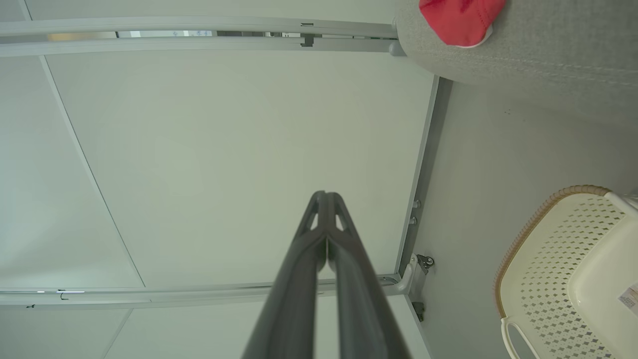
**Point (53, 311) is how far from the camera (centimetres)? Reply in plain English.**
Looking through the camera, point (53, 311) is about 98.8 centimetres away.

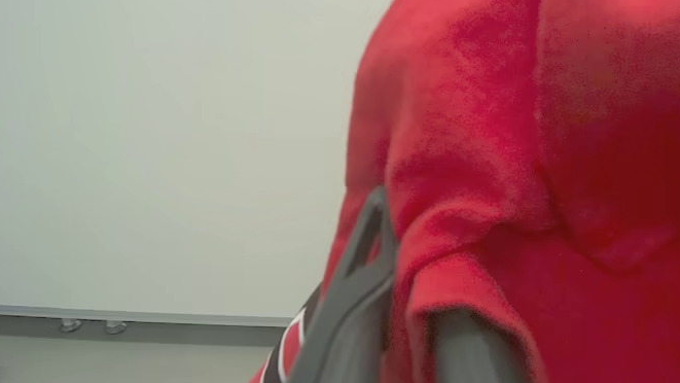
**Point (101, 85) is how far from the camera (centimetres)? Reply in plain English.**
Looking through the camera, point (101, 85) is about 85.8 centimetres away.

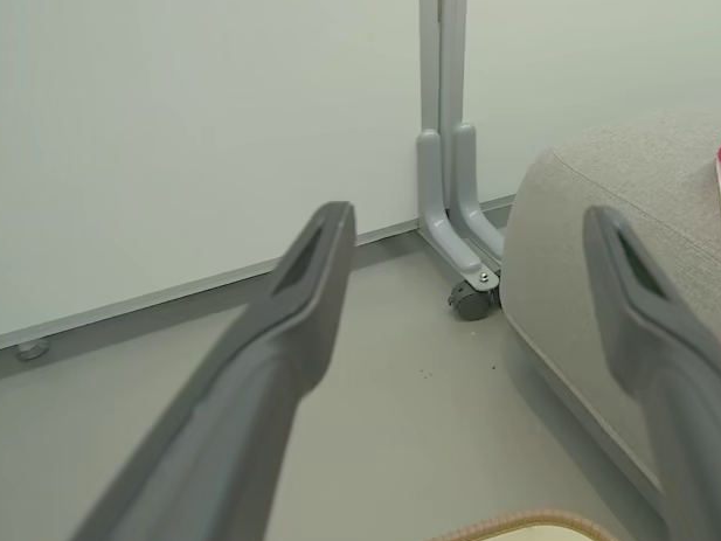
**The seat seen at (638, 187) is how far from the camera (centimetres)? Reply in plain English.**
Looking through the camera, the seat seen at (638, 187) is about 48.5 centimetres away.

